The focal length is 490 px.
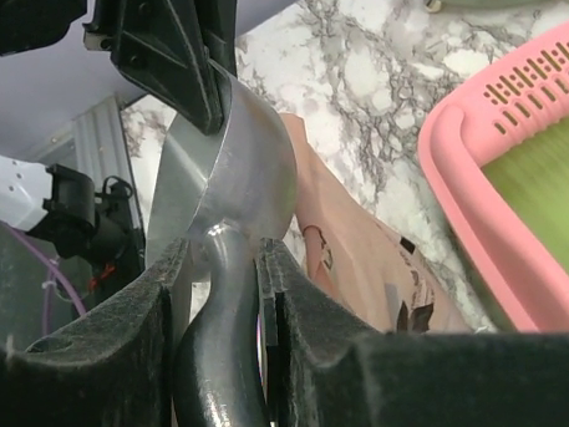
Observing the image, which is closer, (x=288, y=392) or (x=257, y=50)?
(x=288, y=392)

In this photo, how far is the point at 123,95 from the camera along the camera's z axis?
0.81m

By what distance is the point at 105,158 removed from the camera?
74.6 centimetres

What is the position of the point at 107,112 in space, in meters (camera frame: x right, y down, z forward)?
(-0.296, -0.169, 0.794)

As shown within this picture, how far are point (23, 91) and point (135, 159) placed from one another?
22.6 centimetres

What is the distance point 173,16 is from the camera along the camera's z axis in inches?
9.36

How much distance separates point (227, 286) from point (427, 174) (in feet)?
1.16

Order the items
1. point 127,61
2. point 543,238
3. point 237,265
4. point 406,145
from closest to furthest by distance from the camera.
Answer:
1. point 237,265
2. point 127,61
3. point 543,238
4. point 406,145

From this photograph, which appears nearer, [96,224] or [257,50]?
[96,224]

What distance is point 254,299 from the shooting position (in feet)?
0.40

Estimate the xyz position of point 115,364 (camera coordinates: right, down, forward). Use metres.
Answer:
(-0.022, 0.019, 0.062)

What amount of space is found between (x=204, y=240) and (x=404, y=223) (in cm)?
39.8

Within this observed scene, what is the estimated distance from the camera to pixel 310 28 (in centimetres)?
69.4

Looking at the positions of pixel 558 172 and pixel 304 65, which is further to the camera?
pixel 304 65

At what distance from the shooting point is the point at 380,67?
0.62 meters

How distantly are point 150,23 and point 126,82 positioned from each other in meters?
0.59

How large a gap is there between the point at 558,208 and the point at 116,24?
414 millimetres

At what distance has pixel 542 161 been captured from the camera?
19.25 inches

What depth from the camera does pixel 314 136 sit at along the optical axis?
60.9 cm

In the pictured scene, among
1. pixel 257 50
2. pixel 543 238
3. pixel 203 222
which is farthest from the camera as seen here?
pixel 257 50

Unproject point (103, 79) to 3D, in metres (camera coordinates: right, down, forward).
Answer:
(-0.299, -0.222, 0.779)

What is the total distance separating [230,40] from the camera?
0.26 metres

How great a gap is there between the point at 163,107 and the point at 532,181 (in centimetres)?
51.5
